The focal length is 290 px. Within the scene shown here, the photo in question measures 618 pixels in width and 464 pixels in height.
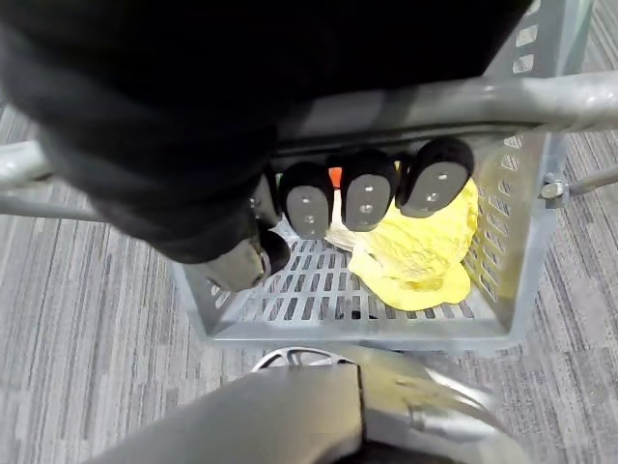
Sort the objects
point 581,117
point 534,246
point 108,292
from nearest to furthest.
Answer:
point 581,117 → point 534,246 → point 108,292

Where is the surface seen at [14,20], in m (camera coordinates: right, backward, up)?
(-0.042, -0.040, 0.032)

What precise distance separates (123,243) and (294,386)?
0.82 metres

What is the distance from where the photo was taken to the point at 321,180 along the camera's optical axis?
0.09 metres

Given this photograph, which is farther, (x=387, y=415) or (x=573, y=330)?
(x=573, y=330)

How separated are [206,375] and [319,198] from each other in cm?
64.3

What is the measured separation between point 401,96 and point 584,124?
0.04 meters

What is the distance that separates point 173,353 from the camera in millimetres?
656

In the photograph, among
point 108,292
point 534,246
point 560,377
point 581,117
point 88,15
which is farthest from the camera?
point 108,292

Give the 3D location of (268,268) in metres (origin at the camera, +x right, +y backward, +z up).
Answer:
(-0.012, -0.109, -0.009)

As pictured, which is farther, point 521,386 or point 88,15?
point 521,386

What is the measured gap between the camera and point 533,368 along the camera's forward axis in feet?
1.74

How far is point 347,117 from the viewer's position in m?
0.07

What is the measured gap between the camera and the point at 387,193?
0.09 metres

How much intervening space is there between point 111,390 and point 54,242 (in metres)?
0.45

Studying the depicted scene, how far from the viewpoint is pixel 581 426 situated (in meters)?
0.49

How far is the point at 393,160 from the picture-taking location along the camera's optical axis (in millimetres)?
88

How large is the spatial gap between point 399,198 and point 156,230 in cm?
7.6

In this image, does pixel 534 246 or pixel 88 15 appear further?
pixel 534 246

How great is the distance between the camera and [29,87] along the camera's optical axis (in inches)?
1.77

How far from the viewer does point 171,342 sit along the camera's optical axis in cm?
66.4

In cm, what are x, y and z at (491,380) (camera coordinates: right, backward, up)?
(35.1, -53.4, -25.2)

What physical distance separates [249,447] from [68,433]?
34.49 inches
